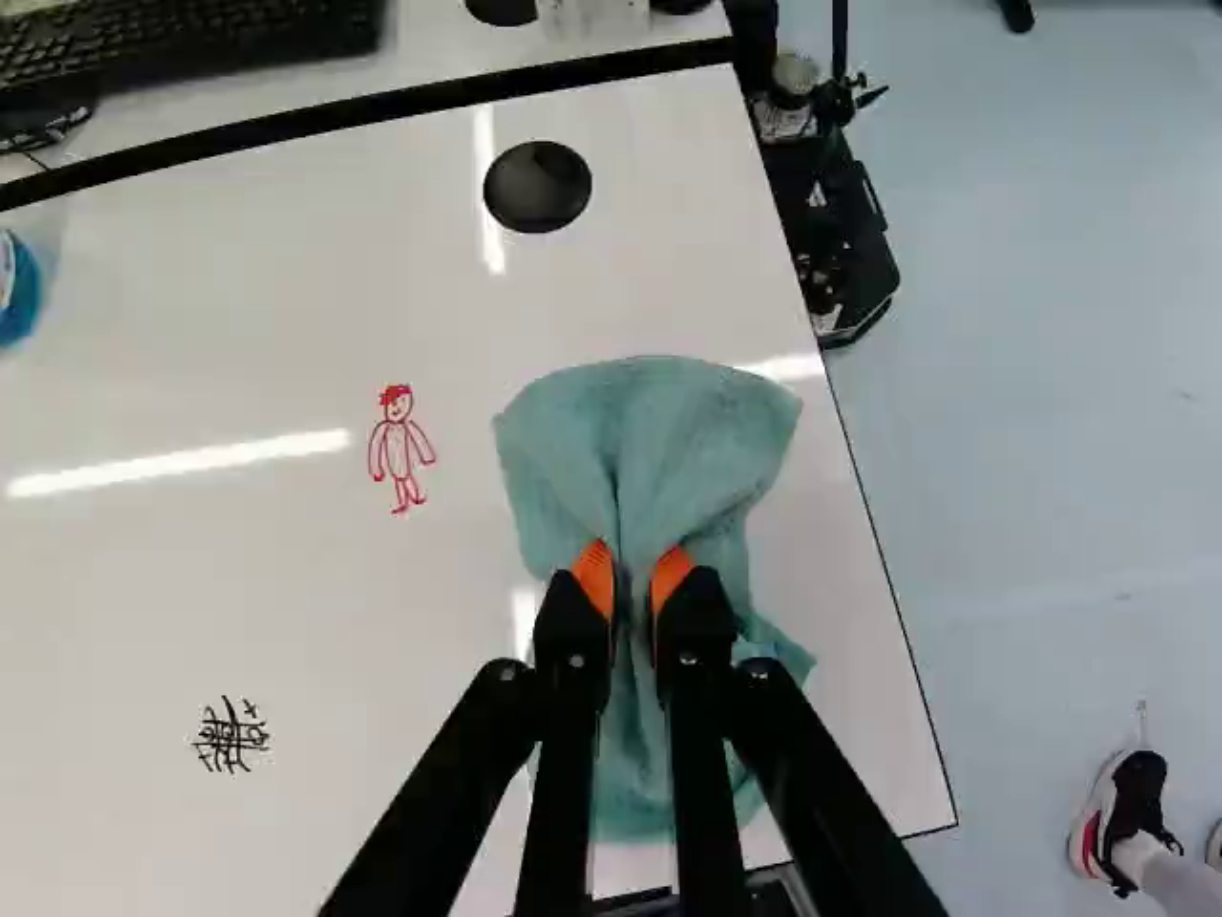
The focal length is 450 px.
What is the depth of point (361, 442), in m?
0.328
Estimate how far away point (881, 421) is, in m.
1.123
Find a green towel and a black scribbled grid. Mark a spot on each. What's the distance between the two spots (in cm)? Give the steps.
Green towel: pixel (652, 430), depth ≈ 18.0 cm
Black scribbled grid: pixel (233, 734), depth ≈ 28.5 cm
Gap in the image plane ≈ 32.1 cm
Depth gap = 28.5 − 18.0 = 10.5 cm
Distance = √(gap in the image plane² + depth gap²) = √(32.1² + 10.5²) = 33.8 cm
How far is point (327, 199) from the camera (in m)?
0.375
